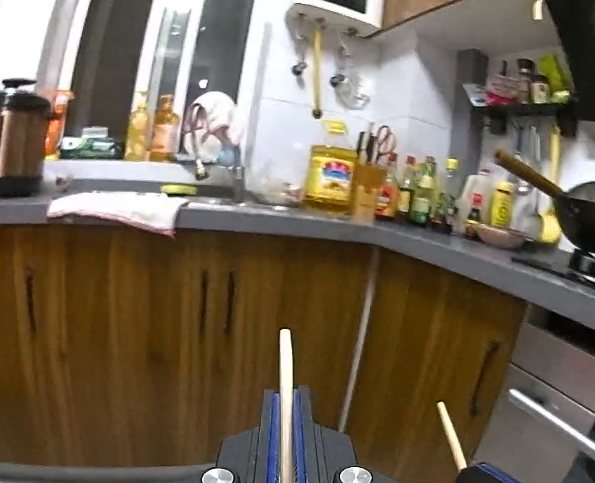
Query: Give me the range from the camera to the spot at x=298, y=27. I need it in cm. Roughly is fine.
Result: It's 138 cm away.
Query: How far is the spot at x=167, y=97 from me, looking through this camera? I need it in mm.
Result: The spot at x=167, y=97 sits about 1392 mm away.
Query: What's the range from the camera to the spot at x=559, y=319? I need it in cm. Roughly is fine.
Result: Close to 58 cm.
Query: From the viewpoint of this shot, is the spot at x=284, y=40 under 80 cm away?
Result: no
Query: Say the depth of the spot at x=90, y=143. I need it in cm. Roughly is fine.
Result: Roughly 125 cm from the viewpoint.
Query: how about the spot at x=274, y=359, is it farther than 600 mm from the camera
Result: yes
